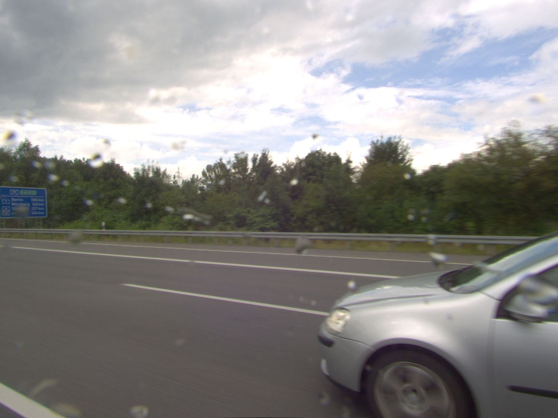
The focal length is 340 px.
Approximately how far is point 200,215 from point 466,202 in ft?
75.3

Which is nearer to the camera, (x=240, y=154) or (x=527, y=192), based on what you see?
(x=527, y=192)

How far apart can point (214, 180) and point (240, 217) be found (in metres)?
18.0

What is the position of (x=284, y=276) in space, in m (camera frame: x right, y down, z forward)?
(0.13, 1.72, 9.03)

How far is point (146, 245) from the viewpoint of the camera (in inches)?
779

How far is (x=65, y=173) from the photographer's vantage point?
168 ft

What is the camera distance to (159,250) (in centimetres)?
1665

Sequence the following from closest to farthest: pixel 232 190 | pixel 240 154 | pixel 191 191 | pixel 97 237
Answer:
pixel 97 237, pixel 191 191, pixel 232 190, pixel 240 154

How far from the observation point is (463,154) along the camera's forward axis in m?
24.1

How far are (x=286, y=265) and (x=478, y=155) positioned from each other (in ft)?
58.9

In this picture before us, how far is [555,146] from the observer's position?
22.0 meters

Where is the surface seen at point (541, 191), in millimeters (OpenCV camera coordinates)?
(15064, -952, 20522)

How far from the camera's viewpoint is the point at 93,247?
18418mm

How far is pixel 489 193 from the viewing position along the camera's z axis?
23022 millimetres

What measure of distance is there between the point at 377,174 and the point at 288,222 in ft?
27.1

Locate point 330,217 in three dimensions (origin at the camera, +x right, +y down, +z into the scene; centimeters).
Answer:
(412, 66, 2815)

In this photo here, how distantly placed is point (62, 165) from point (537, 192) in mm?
66448

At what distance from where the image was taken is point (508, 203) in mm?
22387

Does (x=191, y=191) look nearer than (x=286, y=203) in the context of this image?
No

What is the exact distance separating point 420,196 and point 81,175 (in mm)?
50646

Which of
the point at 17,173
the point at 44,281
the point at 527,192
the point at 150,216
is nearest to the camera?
the point at 44,281

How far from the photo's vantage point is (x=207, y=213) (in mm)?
33429

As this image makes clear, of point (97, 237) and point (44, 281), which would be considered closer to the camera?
point (44, 281)
